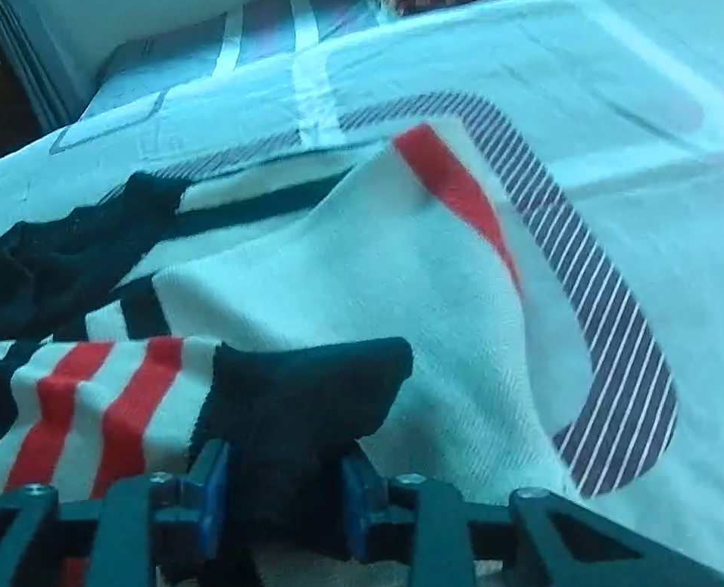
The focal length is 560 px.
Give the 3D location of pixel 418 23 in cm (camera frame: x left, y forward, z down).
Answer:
(-5.1, 42.5, -22.1)

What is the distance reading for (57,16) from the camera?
154.4 centimetres

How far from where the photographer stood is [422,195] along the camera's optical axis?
9.29 inches

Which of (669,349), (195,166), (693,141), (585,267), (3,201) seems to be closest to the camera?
(669,349)

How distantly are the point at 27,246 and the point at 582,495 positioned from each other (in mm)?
326

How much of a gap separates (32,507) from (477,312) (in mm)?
144

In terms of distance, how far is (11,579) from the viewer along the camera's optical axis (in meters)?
0.055

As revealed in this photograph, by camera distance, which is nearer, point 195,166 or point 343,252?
point 343,252

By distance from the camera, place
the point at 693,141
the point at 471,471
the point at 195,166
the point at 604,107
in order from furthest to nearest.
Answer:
the point at 195,166 → the point at 604,107 → the point at 693,141 → the point at 471,471

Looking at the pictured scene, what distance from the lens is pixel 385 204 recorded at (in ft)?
0.786

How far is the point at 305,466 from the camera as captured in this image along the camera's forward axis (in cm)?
13.1

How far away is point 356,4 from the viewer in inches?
55.52

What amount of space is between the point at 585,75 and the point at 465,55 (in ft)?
0.288

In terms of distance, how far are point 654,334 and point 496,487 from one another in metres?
0.091

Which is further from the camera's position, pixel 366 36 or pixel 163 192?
pixel 366 36

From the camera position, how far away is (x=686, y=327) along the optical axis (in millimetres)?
186

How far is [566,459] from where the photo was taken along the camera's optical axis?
0.163 m

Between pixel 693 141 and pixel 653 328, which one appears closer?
pixel 653 328

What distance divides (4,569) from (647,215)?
0.256m

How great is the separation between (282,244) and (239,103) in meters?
0.189

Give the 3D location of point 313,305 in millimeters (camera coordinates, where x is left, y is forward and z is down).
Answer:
(18, 216, 4)

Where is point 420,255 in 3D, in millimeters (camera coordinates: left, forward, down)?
(-22, 211, -14)

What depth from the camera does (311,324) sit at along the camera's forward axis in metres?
0.208
